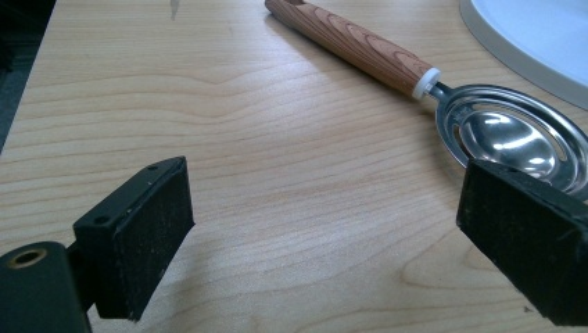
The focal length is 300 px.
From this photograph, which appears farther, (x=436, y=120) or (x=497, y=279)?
(x=436, y=120)

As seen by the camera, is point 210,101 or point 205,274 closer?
point 205,274

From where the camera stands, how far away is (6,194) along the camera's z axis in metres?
0.114

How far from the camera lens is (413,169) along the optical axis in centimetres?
13.9

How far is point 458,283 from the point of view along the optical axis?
0.362 feet

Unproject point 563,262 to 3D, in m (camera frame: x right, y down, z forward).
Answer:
(0.055, 0.020, 0.061)

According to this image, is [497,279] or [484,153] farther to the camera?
[484,153]

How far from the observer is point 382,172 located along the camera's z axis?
137 mm

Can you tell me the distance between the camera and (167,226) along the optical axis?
0.256ft

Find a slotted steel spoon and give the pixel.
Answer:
(513,139)

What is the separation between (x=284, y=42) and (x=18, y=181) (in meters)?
0.150

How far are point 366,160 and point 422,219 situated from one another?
0.035 meters

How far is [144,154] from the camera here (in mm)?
131

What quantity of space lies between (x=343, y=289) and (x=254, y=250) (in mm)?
35

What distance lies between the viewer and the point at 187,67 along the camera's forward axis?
0.166 m

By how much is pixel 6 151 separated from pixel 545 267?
187 millimetres

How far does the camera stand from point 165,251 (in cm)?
7.8

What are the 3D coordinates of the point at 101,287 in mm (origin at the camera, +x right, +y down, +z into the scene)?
(-39, 25, 61)
